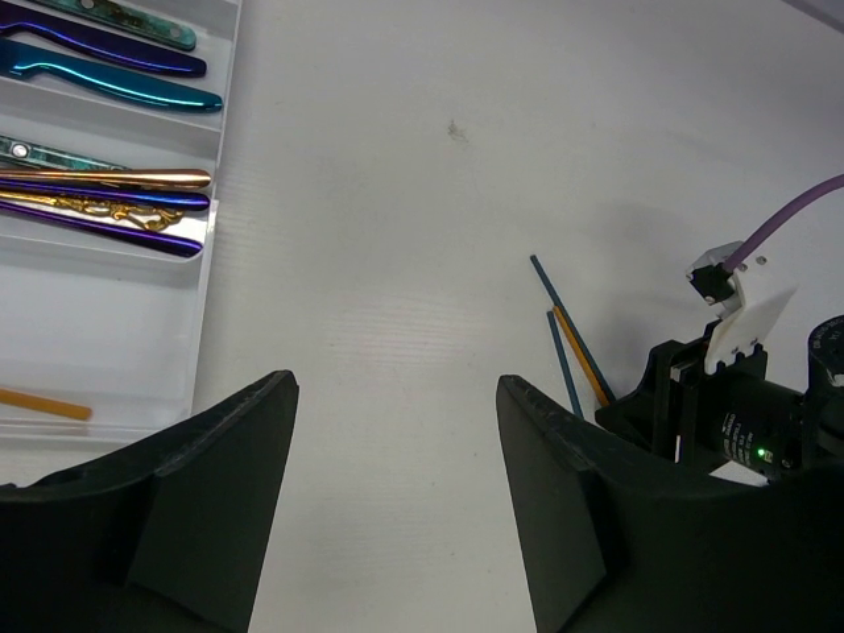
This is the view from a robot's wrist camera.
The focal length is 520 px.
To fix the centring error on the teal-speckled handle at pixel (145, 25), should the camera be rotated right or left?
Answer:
left
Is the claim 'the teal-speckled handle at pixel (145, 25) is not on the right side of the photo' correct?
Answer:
yes
